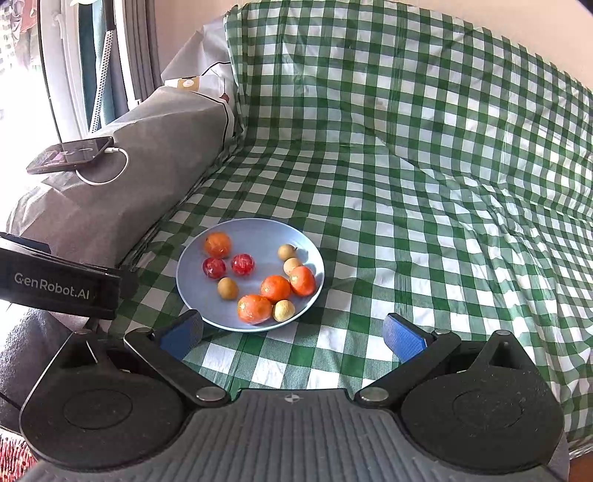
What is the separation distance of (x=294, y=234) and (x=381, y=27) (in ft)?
1.81

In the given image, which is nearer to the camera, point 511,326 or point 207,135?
point 511,326

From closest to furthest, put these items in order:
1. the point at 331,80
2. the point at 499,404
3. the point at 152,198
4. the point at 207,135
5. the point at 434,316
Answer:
the point at 499,404
the point at 434,316
the point at 152,198
the point at 207,135
the point at 331,80

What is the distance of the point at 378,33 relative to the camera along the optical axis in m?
0.49

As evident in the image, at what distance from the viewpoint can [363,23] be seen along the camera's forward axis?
0.49m

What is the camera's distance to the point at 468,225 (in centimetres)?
47.8

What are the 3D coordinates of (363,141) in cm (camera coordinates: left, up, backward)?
(-16.6, 25.4, -61.1)

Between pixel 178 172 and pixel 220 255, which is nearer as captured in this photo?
pixel 220 255

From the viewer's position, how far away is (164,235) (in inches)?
16.66

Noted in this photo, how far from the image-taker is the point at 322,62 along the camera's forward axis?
0.56 metres

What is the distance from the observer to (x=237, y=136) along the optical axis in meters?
0.62

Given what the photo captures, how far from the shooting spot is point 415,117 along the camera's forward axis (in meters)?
0.58

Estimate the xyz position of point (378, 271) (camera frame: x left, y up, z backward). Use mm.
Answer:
(-125, -34, -394)

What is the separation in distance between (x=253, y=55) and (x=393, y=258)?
600 mm

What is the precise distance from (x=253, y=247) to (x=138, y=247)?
0.18 meters

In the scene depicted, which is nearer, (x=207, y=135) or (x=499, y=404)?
(x=499, y=404)

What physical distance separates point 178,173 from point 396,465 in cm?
50.1

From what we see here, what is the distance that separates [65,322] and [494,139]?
924 mm

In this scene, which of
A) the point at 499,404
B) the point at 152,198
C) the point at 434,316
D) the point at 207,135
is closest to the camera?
the point at 499,404

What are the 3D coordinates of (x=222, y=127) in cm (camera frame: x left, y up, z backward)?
(15.5, 26.4, -55.4)

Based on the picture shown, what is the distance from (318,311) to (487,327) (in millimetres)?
253

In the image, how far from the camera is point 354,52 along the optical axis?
533 millimetres

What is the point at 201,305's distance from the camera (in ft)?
1.06
